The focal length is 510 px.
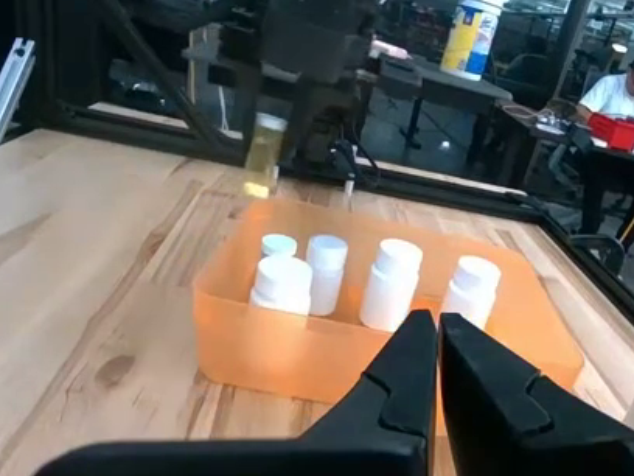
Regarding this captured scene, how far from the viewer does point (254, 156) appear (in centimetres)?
38.7

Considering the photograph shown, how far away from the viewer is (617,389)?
394 mm

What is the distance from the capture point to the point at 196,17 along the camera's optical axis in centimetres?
32.1

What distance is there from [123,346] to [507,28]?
11.552 ft

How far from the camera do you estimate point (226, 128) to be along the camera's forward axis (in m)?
0.826

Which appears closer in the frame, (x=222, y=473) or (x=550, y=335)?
(x=222, y=473)

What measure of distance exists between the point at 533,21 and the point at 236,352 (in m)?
3.583

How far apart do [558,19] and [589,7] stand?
22.1 centimetres

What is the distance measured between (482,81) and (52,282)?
113.7 centimetres

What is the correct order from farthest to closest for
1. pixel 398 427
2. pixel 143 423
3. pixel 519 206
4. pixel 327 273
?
pixel 519 206, pixel 327 273, pixel 143 423, pixel 398 427

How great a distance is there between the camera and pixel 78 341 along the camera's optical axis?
1.169ft

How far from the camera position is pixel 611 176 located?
104.04 inches

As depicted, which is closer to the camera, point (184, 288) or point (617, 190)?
point (184, 288)

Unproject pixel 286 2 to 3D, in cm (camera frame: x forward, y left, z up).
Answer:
(28.9, 1.6, 13.2)

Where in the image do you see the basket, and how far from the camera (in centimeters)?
[296,361], 31.3 centimeters

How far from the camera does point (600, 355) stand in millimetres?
439

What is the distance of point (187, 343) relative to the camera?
1.215ft

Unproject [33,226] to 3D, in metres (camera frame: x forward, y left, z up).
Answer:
(0.486, 0.248, 0.010)
